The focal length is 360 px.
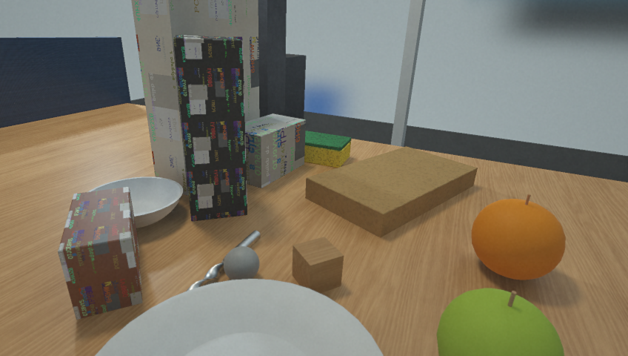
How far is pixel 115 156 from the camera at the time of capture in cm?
60.0

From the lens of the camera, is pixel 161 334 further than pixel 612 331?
No

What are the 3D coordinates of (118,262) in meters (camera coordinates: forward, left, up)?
(0.273, 0.149, -0.065)

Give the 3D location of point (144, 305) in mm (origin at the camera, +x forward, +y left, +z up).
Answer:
(292, 139, -104)

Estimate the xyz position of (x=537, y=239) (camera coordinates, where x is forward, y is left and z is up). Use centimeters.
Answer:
(30.9, -19.3, -5.3)

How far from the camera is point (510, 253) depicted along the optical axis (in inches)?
12.46

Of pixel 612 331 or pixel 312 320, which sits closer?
pixel 312 320

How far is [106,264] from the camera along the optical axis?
269mm

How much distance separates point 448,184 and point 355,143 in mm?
278

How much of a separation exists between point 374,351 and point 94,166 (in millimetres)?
516

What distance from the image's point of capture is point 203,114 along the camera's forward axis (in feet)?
1.233

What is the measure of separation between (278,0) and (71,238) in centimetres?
229.7

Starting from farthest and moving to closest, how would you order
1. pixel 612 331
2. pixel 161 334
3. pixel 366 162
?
pixel 366 162 → pixel 612 331 → pixel 161 334

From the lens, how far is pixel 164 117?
448 mm

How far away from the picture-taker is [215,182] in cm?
40.9

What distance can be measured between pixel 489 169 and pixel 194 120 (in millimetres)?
507

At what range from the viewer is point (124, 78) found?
95.8cm

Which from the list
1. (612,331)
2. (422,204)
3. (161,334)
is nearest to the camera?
(161,334)

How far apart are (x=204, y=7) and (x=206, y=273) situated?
1.048ft

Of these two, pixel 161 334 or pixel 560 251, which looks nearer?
pixel 161 334

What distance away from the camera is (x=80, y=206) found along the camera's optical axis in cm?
31.0

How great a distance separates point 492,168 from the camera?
0.635 metres

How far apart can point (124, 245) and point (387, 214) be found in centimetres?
25.9
